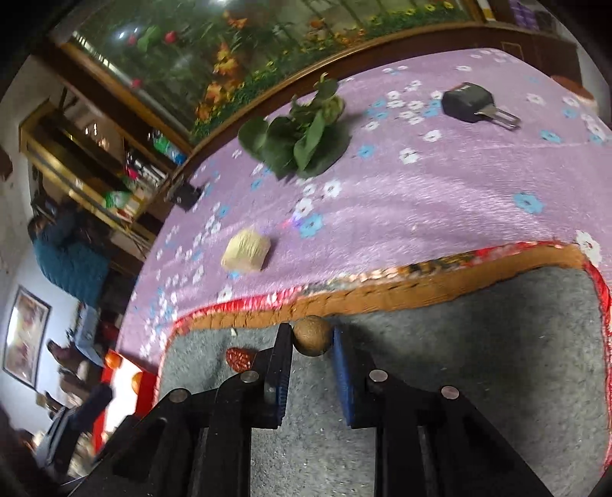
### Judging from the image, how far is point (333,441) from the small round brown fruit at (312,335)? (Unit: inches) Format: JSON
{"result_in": 2.6}

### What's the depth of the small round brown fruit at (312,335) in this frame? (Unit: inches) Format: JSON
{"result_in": 4.4}

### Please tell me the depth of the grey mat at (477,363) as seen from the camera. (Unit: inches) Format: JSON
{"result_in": 3.4}

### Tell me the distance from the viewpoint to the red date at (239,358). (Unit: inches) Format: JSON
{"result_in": 6.0}

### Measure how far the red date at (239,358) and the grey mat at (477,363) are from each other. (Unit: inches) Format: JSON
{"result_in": 5.8}

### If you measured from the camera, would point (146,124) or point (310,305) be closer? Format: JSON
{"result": "point (310,305)"}

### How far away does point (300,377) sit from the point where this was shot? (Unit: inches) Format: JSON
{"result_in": 5.4}

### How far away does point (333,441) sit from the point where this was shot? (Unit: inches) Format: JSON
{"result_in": 4.2}

